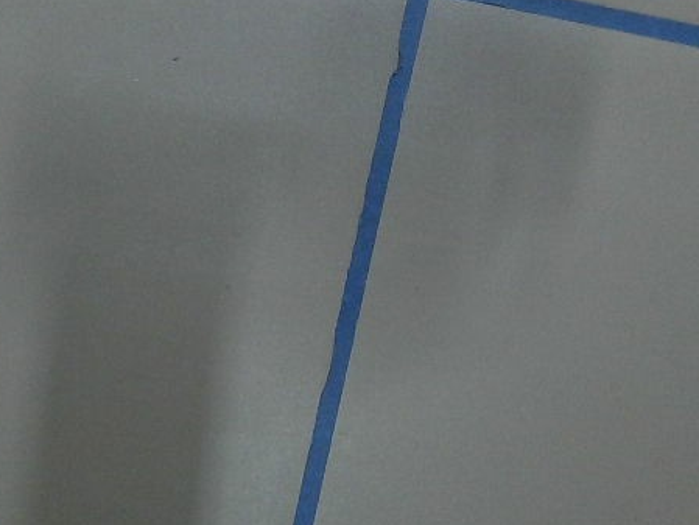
> Does the spot at pixel x=184, y=374 sit beyond the 30 inches mark from the camera? Answer yes or no.
No
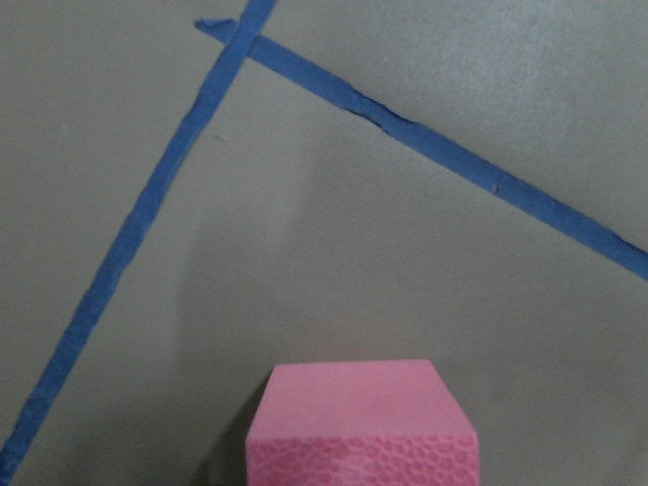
> Does the spot at pixel x=87, y=371 sit beyond the 3 inches mark from the camera? Answer yes or no.
Yes
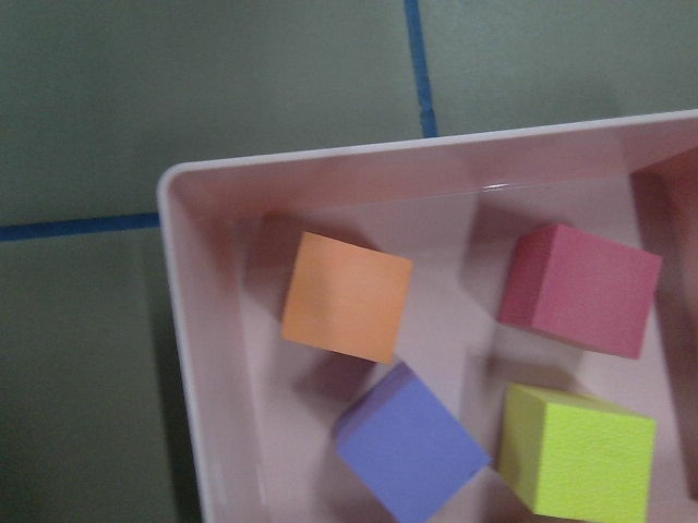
> Does the spot at pixel x=621, y=35 sit beyond the 30 inches mark from the camera? Answer yes or no.
No
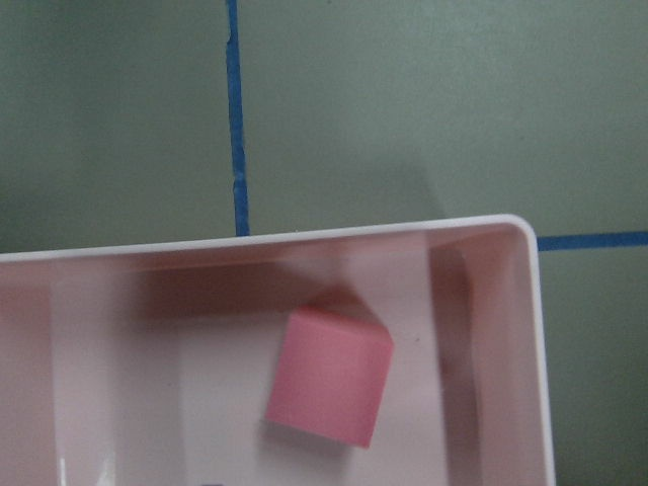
> Does the spot at pixel x=508, y=143 sit beyond the 20 inches mark from the camera? Answer yes or no.
No
